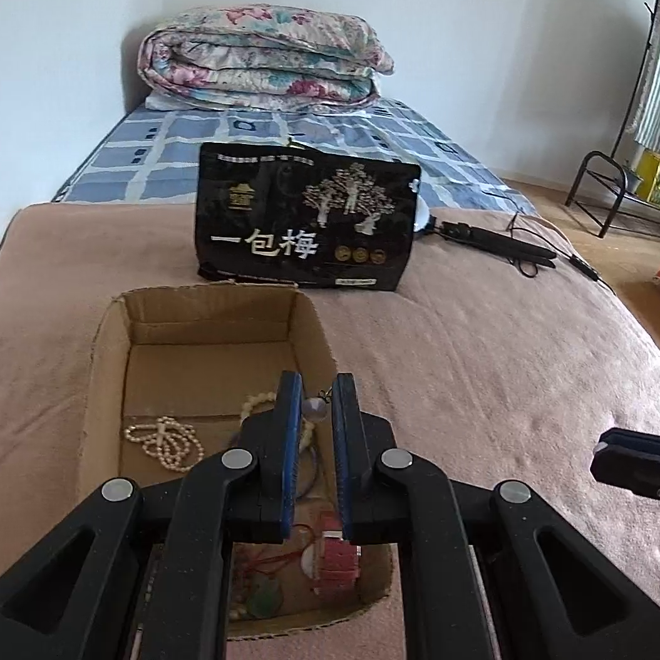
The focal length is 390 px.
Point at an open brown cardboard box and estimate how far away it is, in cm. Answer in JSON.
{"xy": [112, 391], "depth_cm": 26.0}
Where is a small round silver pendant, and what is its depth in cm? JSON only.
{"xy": [314, 408], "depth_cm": 11.8}
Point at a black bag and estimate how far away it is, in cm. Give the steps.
Pixel: (305, 223)
Edge pixels: (196, 207), (414, 223)
Size in pixels = √((414 − 196)² + (223 − 207)²) = 219 px
True size ≈ 23.3 cm
Depth = focal length × true size / size in pixels = 390 × 23.3 / 219 = 41.5 cm
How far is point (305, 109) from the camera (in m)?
1.067
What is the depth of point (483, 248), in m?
0.565
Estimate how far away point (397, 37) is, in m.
1.366
